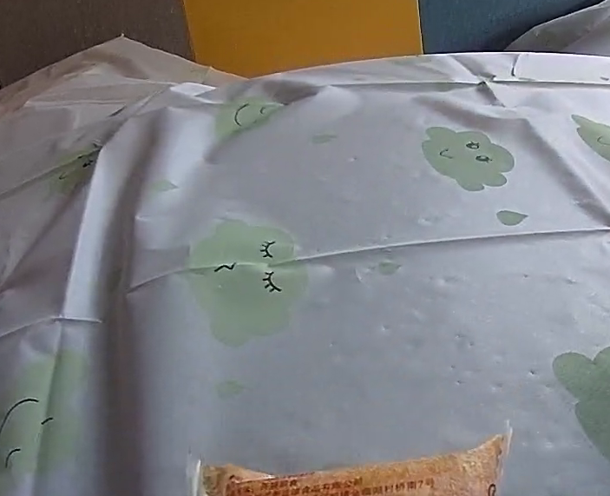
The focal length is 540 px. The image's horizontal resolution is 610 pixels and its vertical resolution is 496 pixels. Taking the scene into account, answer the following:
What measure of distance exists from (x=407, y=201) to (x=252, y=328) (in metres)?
0.09

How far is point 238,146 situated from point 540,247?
0.553 ft

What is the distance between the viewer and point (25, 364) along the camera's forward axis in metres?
0.19

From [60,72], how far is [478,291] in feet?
2.30

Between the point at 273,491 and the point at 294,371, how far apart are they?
0.06 meters

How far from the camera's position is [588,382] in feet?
0.47

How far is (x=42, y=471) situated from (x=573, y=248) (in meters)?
0.21

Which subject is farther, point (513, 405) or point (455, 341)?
point (455, 341)

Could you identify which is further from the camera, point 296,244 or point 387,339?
point 296,244

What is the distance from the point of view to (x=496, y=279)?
186 millimetres

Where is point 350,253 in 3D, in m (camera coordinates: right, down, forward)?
(0.017, 0.002, 0.205)

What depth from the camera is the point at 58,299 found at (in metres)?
0.21

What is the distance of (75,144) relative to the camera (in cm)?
36.7

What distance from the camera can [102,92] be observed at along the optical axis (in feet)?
1.56

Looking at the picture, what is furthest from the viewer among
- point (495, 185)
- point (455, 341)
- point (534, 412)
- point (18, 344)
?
point (495, 185)

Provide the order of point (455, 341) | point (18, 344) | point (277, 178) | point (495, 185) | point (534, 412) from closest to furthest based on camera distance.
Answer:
point (534, 412) → point (455, 341) → point (18, 344) → point (495, 185) → point (277, 178)

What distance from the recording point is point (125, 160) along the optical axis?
289mm

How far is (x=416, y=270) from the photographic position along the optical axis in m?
0.19

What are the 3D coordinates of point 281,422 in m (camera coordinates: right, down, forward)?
(-0.007, 0.050, 0.147)

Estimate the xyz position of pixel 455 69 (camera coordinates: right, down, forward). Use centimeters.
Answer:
(10.2, -13.3, 36.0)

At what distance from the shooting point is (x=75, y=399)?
17.4 cm

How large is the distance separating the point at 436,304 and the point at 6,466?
16.0 centimetres

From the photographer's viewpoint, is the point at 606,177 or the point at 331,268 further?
the point at 606,177
